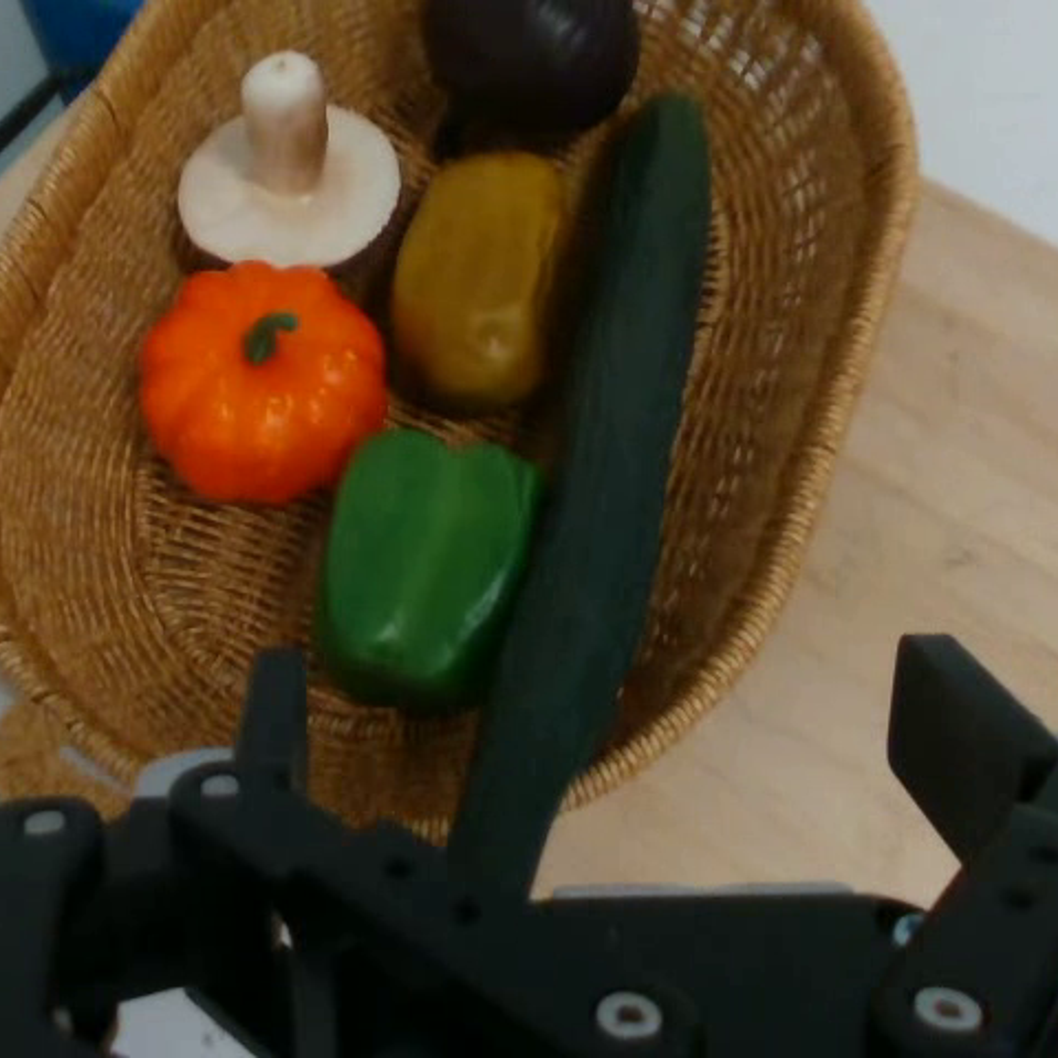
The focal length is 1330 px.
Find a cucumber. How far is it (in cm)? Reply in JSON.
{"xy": [585, 596], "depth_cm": 36.3}
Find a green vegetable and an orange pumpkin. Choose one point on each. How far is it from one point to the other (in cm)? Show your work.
Green vegetable: pixel (433, 519), depth ≈ 38.8 cm
Orange pumpkin: pixel (261, 386), depth ≈ 42.1 cm
Gap across the image ≈ 6.8 cm
Depth gap = 42.1 - 38.8 = 3.3 cm
Distance = √(gap across the image² + depth gap²) = √(6.8² + 3.3²) = 7.6 cm
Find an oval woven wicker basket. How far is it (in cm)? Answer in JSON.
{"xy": [124, 596], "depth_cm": 45.2}
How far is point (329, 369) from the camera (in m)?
0.424
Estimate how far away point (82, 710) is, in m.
0.378
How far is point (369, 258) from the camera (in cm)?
48.7
